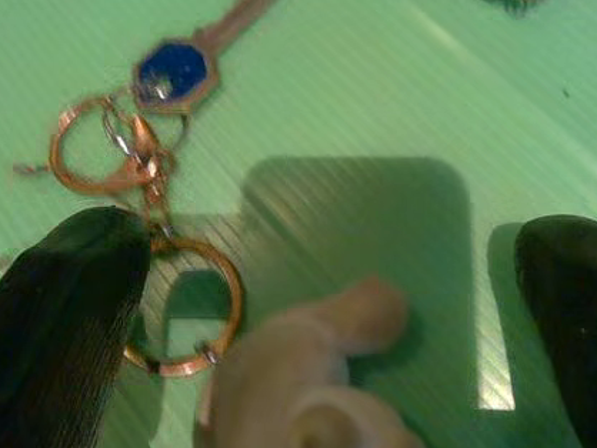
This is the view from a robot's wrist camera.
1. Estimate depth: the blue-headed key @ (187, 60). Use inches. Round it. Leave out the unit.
5
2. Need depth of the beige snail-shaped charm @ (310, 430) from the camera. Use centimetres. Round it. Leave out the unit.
9
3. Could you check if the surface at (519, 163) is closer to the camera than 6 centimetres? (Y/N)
N.
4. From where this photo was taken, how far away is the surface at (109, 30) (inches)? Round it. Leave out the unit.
5
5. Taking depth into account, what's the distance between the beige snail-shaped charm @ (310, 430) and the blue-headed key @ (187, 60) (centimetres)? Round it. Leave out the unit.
8
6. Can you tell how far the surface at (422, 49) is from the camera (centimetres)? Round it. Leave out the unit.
12
